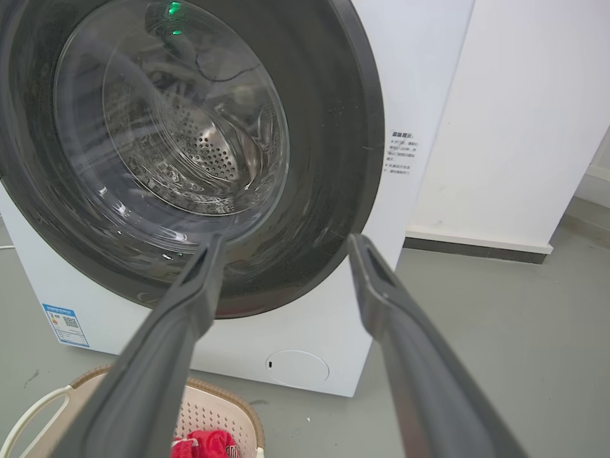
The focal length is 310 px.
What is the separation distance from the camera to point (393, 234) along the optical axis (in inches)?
15.86

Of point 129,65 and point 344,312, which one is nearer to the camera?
point 129,65

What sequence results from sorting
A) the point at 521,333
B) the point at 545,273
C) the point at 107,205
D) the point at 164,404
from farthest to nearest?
the point at 545,273, the point at 521,333, the point at 107,205, the point at 164,404

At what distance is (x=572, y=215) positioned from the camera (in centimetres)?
124.8

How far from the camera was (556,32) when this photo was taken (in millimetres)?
747

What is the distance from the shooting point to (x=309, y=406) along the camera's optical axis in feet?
1.984

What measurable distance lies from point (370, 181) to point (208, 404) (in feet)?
1.346

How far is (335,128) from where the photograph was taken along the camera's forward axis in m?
0.305

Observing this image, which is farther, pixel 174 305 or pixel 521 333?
pixel 521 333

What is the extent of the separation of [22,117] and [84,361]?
52.0 cm

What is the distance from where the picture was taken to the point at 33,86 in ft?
1.107

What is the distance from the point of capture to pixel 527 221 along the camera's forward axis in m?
1.016

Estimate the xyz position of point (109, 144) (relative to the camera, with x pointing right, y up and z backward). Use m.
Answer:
(-0.276, 0.120, -0.420)

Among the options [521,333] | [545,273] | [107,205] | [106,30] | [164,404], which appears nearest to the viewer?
[164,404]

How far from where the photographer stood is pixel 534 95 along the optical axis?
825mm

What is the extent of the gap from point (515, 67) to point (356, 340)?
2.554 feet

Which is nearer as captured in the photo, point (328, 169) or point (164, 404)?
point (164, 404)

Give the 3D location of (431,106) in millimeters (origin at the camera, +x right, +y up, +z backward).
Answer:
(128, 124, -326)

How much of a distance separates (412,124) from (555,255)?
111.3cm

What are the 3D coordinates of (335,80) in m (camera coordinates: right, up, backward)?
(0.027, 0.132, -0.279)

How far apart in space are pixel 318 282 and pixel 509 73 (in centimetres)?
79.0

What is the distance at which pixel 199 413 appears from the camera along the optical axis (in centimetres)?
48.5

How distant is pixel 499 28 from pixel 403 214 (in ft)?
2.235
